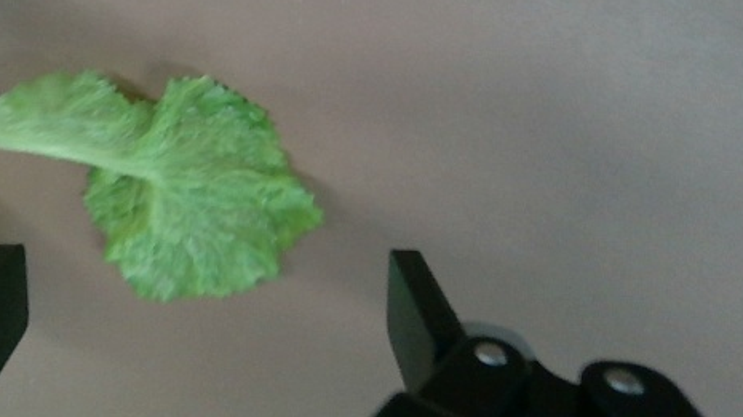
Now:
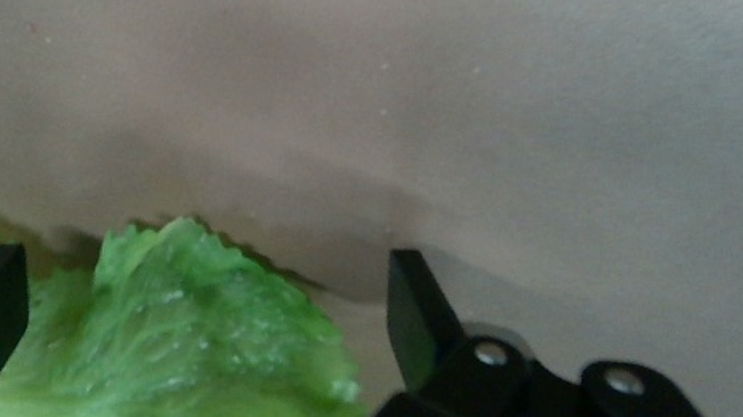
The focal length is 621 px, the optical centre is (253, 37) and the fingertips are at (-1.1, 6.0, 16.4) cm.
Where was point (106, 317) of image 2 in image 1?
[166, 120]
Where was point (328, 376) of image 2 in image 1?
[268, 159]
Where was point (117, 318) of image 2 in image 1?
[170, 123]
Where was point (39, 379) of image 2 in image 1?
[130, 148]
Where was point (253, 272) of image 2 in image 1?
[237, 104]
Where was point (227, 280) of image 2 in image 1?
[223, 109]
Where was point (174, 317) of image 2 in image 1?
[196, 126]
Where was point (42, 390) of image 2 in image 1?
[132, 154]
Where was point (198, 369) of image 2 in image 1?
[206, 153]
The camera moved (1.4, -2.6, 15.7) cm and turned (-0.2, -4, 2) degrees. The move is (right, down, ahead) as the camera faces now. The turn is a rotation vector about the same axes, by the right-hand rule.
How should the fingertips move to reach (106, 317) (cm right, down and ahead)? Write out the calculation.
Same point in image 1: (166, 120)
Lens distortion: small
With the camera's turn undone = (166, 120) rotated by (0.2, 4, -2) degrees = (213, 119)
Disparity in y = 119 - 317 = -198 px
Pixels from centre = 119 - 37 = 82 px
Depth = (focal length * move down - pixels from centre * move ahead) / disparity = (621 * (-2.6) - 82 * 15.7) / (-198) = (-1614.6 - 1287.4) / (-198) = -2902 / (-198) = 14.7 cm
Right of the camera = (x - centre x) * depth / focal length = (106 - 253) * 14.7 / 621 = -3.5 cm
Down from the camera = (y - centre y) * depth / focal length = (317 - 37) * 14.7 / 621 = 6.6 cm
Offset = (right, down, depth) - fingertips = (-3.5, 6.6, 14.7) - (-1.1, 6.0, 16.4) = (-2.4, 0.6, -1.7) cm
Between the fingers? maybe
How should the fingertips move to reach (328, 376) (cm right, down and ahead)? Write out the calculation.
Same point in image 1: (268, 159)
Lens distortion: small
With the camera's turn undone = (268, 159) rotated by (0.2, 4, -2) degrees = (316, 156)
Disparity in y = 156 - 376 = -220 px
Pixels from centre = 156 - 37 = 119 px
Depth = (focal length * move down - pixels from centre * move ahead) / disparity = (621 * (-2.6) - 119 * 15.7) / (-220) = (-1614.6 - 1868.3) / (-220) = -3482.9 / (-220) = 15.8 cm
Right of the camera = (x - centre x) * depth / focal length = (328 - 253) * 15.8 / 621 = 1.9 cm
Down from the camera = (y - centre y) * depth / focal length = (376 - 37) * 15.8 / 621 = 8.6 cm
Offset = (right, down, depth) - fingertips = (1.9, 8.6, 15.8) - (-1.1, 6.0, 16.4) = (3.0, 2.6, -0.6) cm
Between the fingers? no
